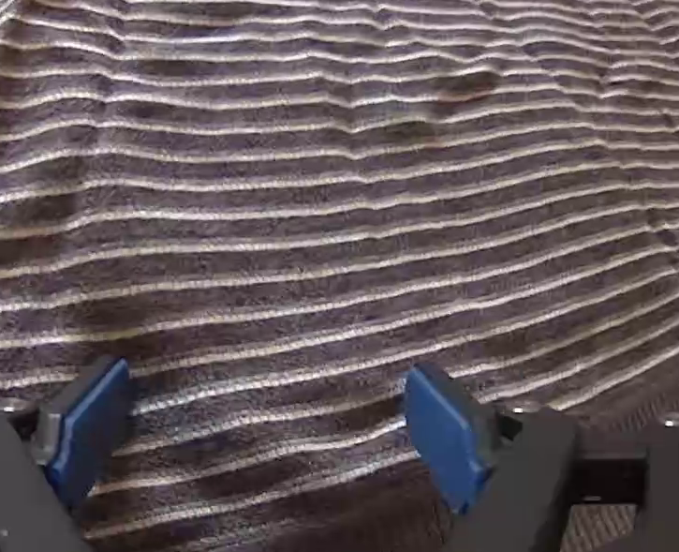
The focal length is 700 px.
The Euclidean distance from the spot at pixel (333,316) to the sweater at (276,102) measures 8 centimetres.
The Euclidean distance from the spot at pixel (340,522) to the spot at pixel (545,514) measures 9 centimetres.
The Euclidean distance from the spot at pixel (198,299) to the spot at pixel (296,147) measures 6 centimetres.
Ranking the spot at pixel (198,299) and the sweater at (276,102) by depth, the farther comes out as the sweater at (276,102).
